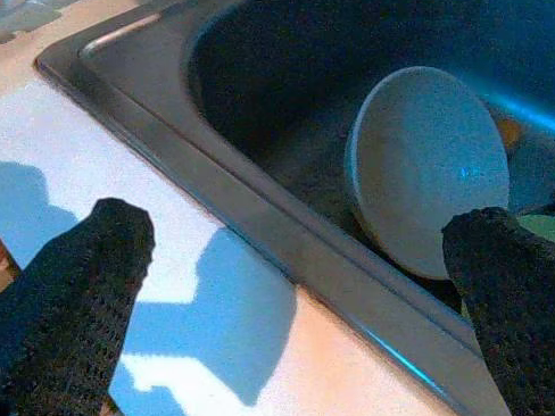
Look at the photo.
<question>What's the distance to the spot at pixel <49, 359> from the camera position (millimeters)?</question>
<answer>Approximately 63 mm</answer>
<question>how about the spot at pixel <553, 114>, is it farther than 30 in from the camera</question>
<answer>No</answer>
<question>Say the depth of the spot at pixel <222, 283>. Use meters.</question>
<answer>Approximately 0.153 m</answer>
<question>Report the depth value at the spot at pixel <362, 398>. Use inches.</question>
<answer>Approximately 5.1 in</answer>
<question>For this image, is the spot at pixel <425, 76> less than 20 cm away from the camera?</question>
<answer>No</answer>
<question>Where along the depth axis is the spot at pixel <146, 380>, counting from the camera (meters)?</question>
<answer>Approximately 0.137 m</answer>
